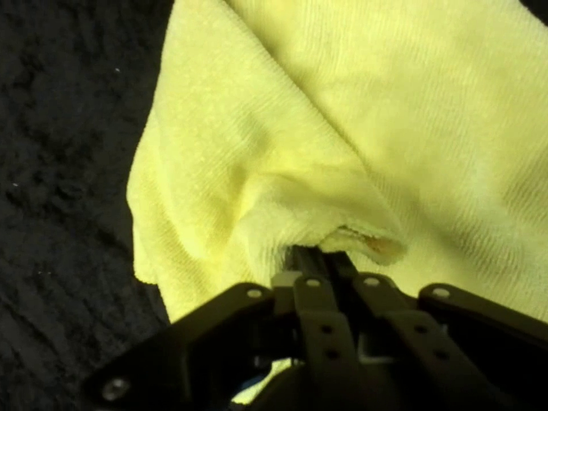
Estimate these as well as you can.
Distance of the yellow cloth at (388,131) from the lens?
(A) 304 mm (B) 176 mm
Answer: B
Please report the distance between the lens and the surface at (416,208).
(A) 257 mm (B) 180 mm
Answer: B
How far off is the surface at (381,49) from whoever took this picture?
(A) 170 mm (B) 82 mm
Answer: A
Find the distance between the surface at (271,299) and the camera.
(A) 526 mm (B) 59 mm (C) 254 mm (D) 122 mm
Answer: D
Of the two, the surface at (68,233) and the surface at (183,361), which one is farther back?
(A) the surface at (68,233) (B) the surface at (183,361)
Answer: A
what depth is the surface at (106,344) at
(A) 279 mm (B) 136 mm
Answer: A
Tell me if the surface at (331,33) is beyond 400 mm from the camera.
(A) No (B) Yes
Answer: A
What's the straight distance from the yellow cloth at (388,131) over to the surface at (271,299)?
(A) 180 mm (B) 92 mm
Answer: B
